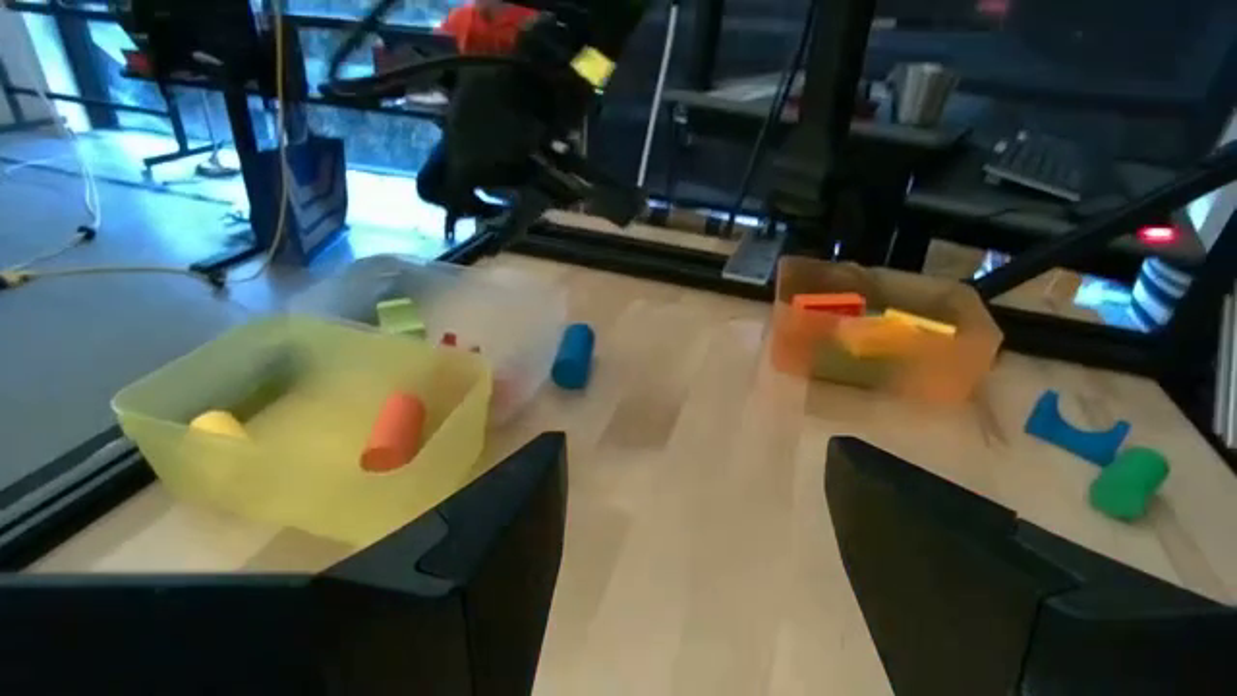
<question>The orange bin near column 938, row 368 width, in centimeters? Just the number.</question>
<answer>18.1</answer>
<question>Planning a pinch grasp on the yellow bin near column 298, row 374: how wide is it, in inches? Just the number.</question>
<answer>7.9</answer>
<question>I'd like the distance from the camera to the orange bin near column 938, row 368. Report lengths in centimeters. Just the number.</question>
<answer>52.4</answer>
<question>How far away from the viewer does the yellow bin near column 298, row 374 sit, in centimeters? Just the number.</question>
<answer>45.8</answer>
